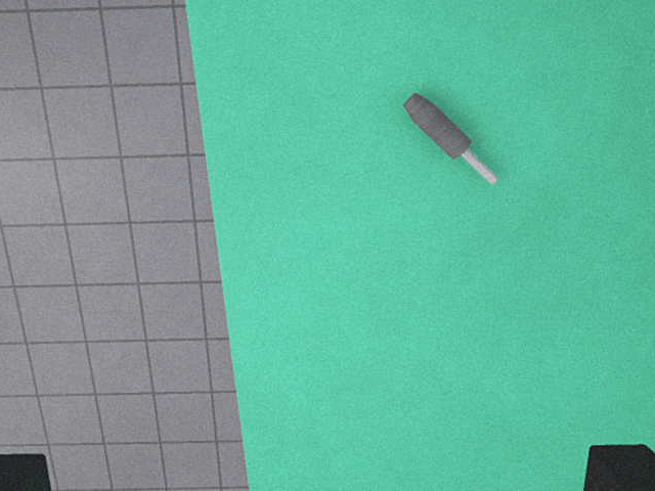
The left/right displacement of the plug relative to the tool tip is 4.7 cm right.
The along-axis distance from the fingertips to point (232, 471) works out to 12.4 cm.
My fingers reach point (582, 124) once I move 10.1 cm right, 5.8 cm up and 11.5 cm forward.
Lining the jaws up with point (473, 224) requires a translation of 6.3 cm right and 2.0 cm up.
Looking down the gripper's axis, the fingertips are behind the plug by 10.6 cm.
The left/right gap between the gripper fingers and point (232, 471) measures 3.8 cm left.
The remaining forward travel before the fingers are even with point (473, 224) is 11.7 cm.
